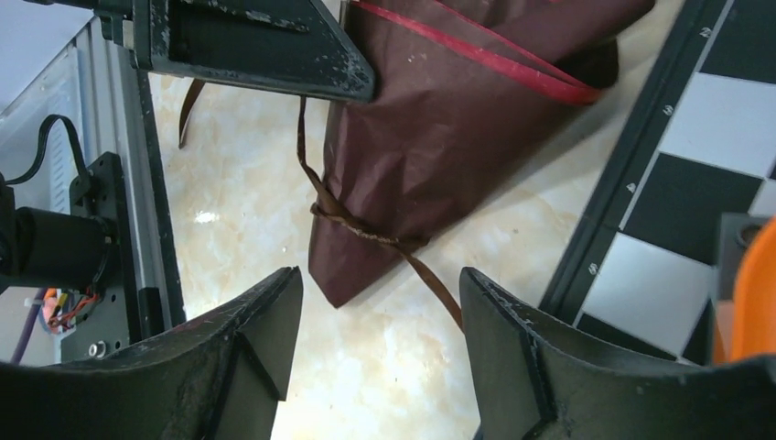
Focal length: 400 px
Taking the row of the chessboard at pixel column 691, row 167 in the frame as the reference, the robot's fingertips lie below it.
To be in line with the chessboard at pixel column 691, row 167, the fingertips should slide 5 in right.
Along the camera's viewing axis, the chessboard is 6 in out.
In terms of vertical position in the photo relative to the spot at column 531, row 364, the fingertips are further up.
